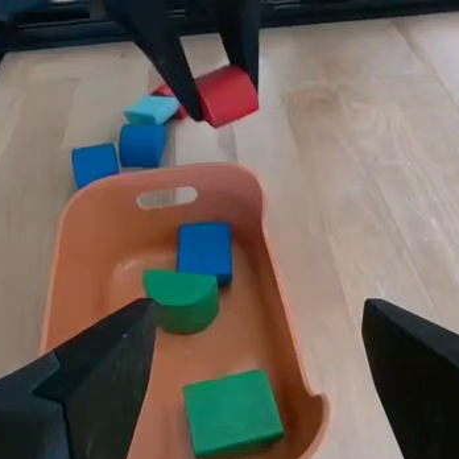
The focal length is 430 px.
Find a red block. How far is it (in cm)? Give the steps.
Pixel: (226, 87)
Edge pixels: (202, 105), (252, 84)
Size in the image = √((252 - 202)² + (105 - 84)²) = 54 px
Physical size ≈ 3.0 cm
Depth = focal length × physical size / size in the image = 430 × 3.0 / 54 = 23.9 cm
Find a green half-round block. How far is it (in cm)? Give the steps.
Pixel: (182, 292)
Edge pixels: (181, 273), (181, 334)
Size in the image = 334 - 273 = 61 px
Physical size ≈ 3.2 cm
Depth = focal length × physical size / size in the image = 430 × 3.2 / 61 = 22.6 cm
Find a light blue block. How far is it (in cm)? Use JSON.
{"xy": [156, 107], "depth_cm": 33.8}
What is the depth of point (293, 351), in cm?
18.0
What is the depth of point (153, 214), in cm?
24.1
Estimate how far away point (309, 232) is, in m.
0.272
